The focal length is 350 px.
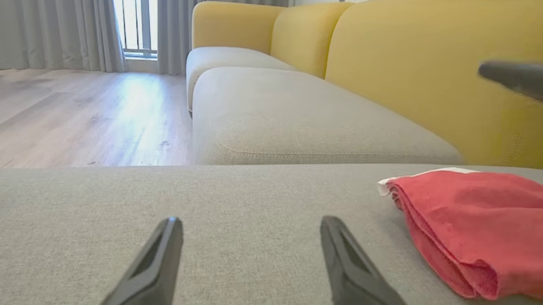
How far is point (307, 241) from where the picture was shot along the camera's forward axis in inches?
11.64

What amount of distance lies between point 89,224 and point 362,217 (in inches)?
9.98

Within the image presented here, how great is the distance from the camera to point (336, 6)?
5.951 ft

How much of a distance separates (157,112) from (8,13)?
87.08 inches

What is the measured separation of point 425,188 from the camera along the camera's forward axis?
0.983 ft

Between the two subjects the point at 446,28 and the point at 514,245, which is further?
the point at 446,28

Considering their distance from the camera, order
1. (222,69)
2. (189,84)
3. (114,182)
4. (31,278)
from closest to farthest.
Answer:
(31,278) < (114,182) < (222,69) < (189,84)

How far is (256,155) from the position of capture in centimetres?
66.4

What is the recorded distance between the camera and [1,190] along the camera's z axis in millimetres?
347

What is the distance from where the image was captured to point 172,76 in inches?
137.76

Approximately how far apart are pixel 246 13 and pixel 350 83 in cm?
159.0

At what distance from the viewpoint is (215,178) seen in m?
0.415

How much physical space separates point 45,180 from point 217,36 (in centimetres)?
260.3

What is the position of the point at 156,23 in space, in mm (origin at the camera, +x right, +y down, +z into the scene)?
(-1142, -1267, 3579)

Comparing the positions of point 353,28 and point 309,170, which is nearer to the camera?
point 309,170

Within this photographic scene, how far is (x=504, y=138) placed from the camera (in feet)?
2.494

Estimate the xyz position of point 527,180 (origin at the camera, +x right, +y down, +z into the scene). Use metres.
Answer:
(0.234, 0.026, 0.327)

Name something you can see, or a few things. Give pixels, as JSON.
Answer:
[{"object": "yellow backrest", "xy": [472, 70]}]
